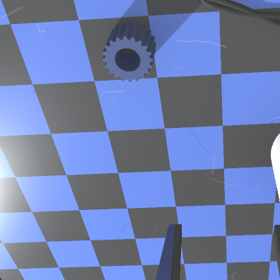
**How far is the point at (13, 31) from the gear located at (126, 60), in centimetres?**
7 cm

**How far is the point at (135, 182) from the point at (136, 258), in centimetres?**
11 cm

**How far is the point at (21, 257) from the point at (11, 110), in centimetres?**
18 cm

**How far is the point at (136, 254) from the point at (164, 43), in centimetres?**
22 cm

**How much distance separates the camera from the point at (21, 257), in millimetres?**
417 mm

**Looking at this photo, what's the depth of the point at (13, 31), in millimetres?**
261 mm

